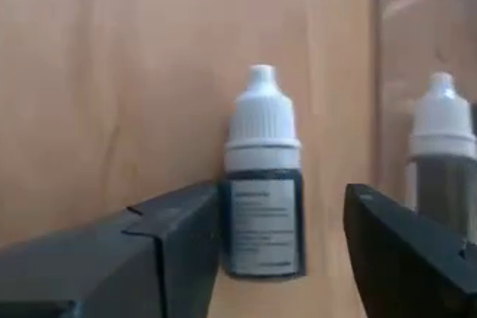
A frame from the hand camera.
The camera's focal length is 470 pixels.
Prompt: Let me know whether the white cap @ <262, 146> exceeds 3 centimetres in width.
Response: no

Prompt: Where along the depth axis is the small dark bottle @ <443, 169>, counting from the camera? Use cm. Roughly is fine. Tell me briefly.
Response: Approximately 12 centimetres.

